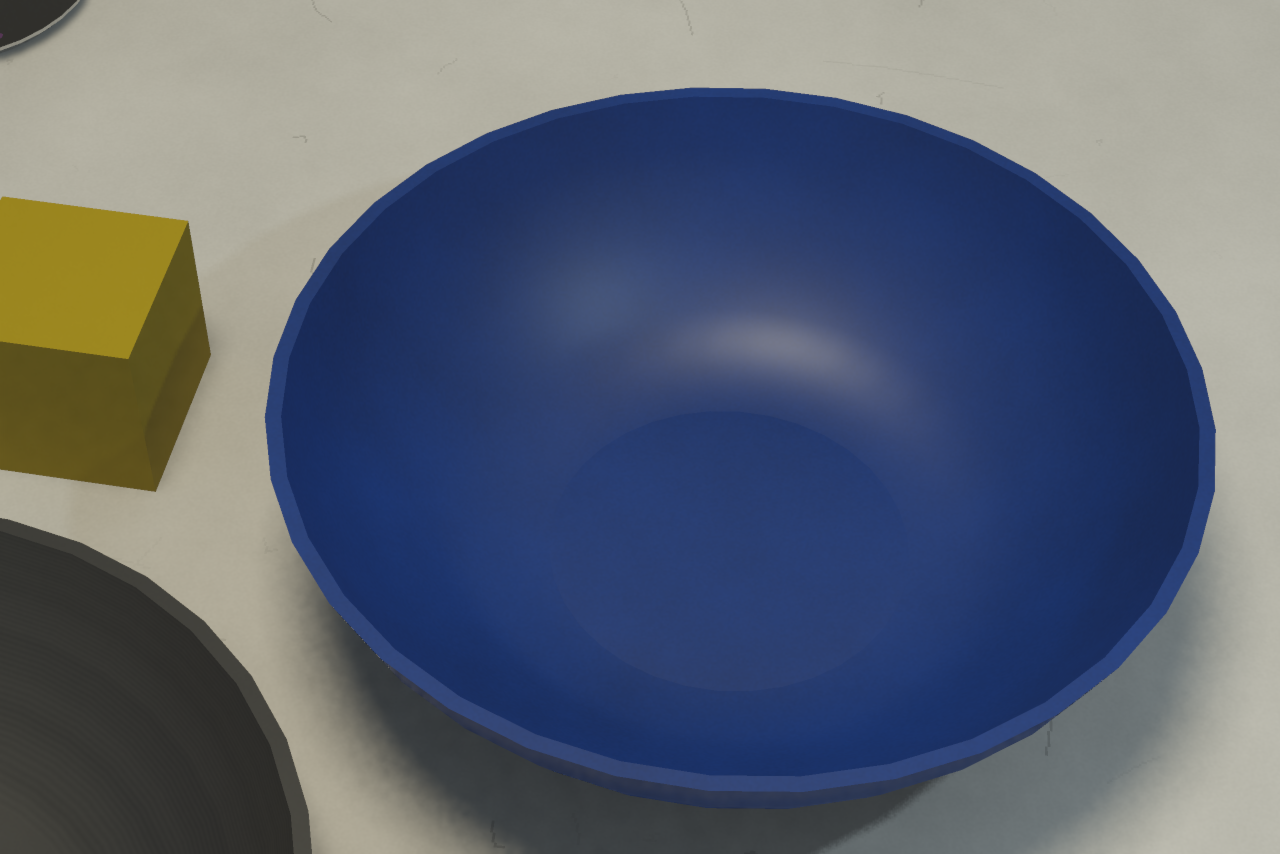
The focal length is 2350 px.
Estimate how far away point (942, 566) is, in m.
0.468
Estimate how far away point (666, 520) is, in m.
0.476
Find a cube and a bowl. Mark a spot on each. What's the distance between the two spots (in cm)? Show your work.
Cube: pixel (96, 341), depth ≈ 45.7 cm
Bowl: pixel (740, 445), depth ≈ 49.0 cm
Offset in the image plane ≈ 12.9 cm
Depth offset = 49.0 − 45.7 = 3.3 cm
Distance = √(offset in the image plane² + depth offset²) = √(12.9² + 3.3²) = 13.3 cm
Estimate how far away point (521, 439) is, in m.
0.487
